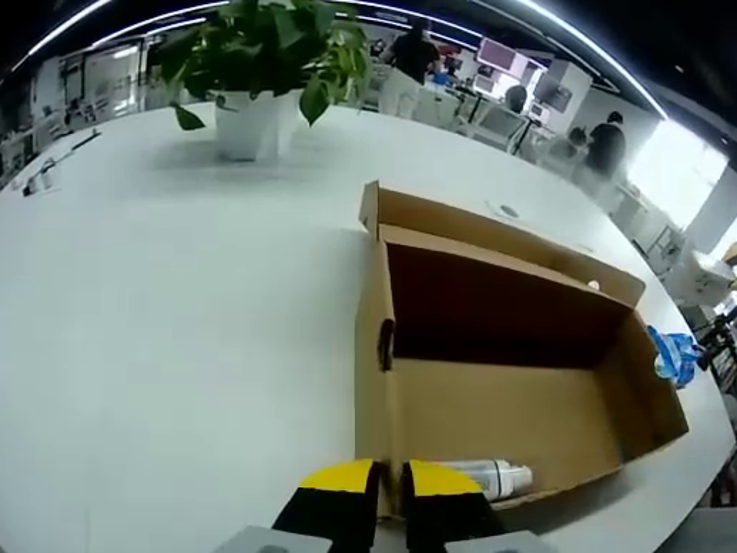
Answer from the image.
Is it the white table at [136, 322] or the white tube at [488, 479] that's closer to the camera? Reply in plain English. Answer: Pretty sure it's the white tube.
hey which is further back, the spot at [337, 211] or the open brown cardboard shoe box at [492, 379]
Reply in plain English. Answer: The spot at [337, 211], by depth.
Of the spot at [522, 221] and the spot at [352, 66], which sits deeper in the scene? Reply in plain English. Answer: The spot at [522, 221], I'd say.
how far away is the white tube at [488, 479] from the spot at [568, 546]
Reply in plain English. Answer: Roughly 12.2 centimeters.
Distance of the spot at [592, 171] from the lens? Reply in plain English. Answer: Somewhere near 247.5 centimeters.
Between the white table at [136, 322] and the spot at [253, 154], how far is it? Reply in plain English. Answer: Somewhere around 34.5 centimeters.
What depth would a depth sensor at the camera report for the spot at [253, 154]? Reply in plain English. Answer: Looks like 45.3 centimeters.
